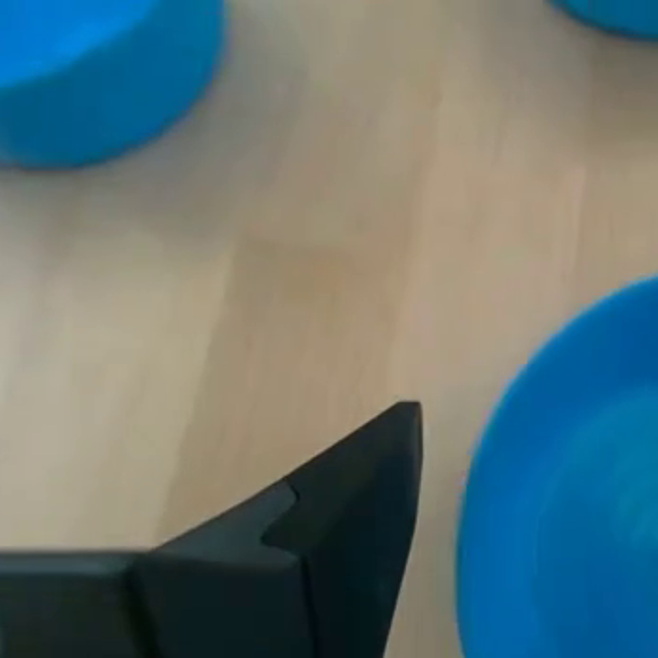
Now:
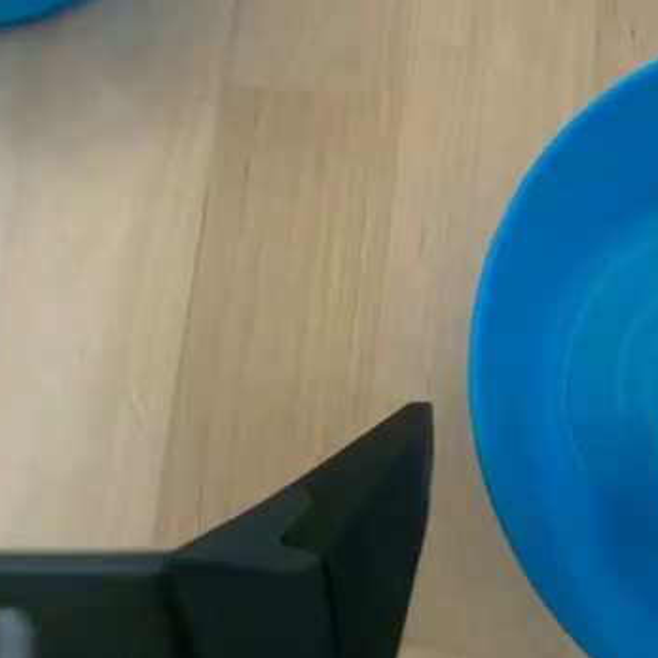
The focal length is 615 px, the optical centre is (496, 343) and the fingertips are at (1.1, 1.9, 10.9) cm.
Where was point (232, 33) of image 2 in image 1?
[258, 194]
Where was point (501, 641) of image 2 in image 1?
out of view
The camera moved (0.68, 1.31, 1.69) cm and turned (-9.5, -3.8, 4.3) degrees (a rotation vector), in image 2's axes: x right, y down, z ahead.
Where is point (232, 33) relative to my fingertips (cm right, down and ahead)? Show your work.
In image 1: (258, 194)
Lens distortion: small
Corrected for the turn = (258, 194) rotated by (9.5, 3.8, -4.3) degrees = (278, 104)
Disparity in y = 104 - 33 = 71 px
Pixels from centre = 104 - 343 = -239 px
Depth = (focal length * move down - pixels from centre * move ahead) / disparity = (615 * 1.31 - (-239) * 1.69) / 71 = (805.65 - (-403.91)) / 71 = 1209.56 / 71 = 17.0 cm
Right of the camera ~ -7.4 cm
Down from the camera ~ -8.7 cm
Offset = (right, down, depth) - fingertips = (-7.4, -8.7, 17.0) - (1.1, 1.9, 10.9) = (-8.5, -10.6, 6.1) cm
Would closing now pinch that exact spot? no
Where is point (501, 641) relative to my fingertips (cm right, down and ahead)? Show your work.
In image 1: out of view, so can't triangulate
Depth ~ 13.3 cm
Right of the camera = (x - centre x) * depth / focal length = (501 - 496) * 13.3 / 615 = 0.1 cm
Down from the camera = (y - centre y) * depth / focal length = (641 - 343) * 13.3 / 615 = 6.4 cm
Offset = (right, down, depth) - fingertips = (0.1, 6.4, 13.3) - (1.1, 1.9, 10.9) = (-1.0, 4.5, 2.4) cm
Would closing now pinch that exact spot? no
